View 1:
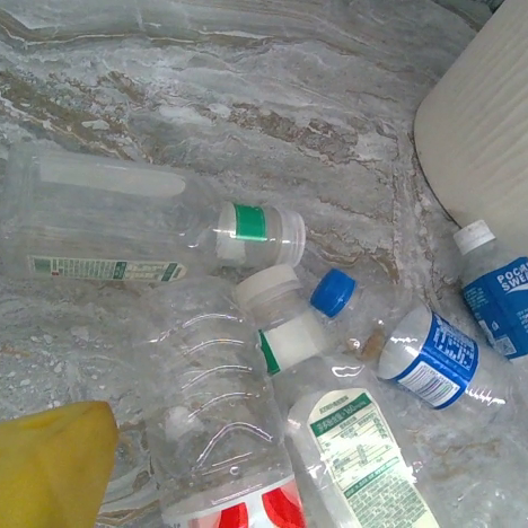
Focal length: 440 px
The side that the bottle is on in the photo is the left.
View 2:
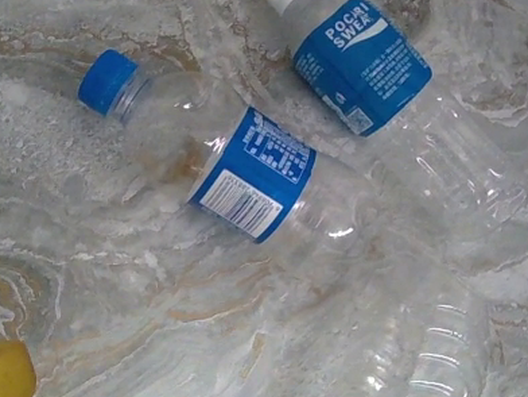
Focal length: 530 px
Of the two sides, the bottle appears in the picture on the right.
